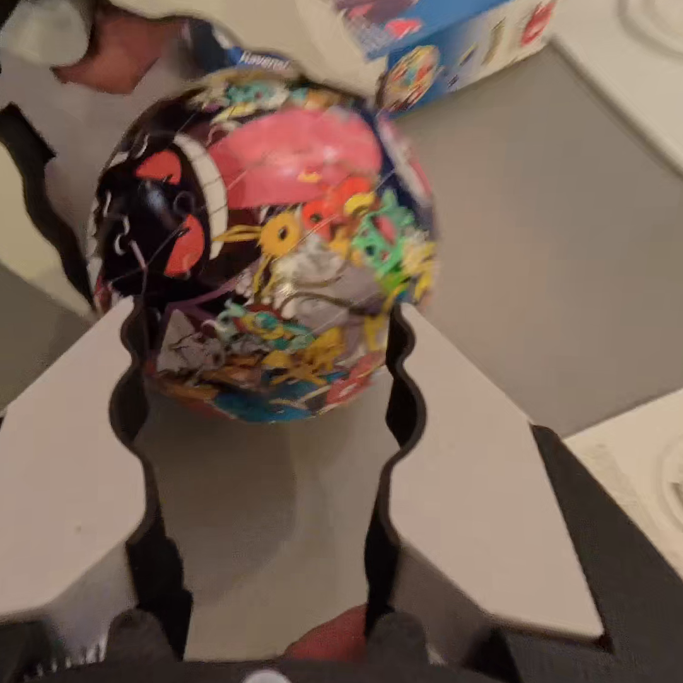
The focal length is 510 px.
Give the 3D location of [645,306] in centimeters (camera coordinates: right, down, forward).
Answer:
(14.9, -1.7, 28.5)

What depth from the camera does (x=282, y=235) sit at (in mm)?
137

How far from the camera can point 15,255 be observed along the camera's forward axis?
0.538 feet

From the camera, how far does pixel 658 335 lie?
0.279m

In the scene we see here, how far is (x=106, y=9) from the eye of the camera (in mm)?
168

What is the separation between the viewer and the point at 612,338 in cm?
27.6

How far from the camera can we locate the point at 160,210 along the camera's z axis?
13.6 centimetres

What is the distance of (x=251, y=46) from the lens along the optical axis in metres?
0.143

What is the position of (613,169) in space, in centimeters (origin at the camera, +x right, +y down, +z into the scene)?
(14.9, -9.7, 31.9)

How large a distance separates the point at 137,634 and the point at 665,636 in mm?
62

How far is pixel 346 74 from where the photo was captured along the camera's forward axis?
0.508ft

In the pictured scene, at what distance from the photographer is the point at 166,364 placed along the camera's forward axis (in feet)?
0.494

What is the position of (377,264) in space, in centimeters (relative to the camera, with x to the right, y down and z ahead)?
(0.9, -2.2, 15.1)

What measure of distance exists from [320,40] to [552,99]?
0.238 metres
